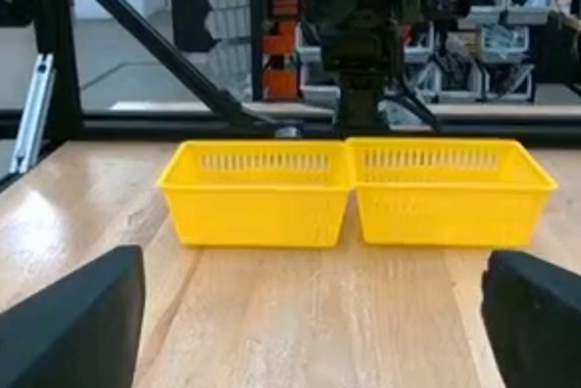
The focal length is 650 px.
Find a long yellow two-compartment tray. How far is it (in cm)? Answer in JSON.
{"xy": [359, 188], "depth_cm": 48.2}
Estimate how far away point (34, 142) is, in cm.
71.2
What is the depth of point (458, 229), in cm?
49.0
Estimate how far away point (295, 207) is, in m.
0.49
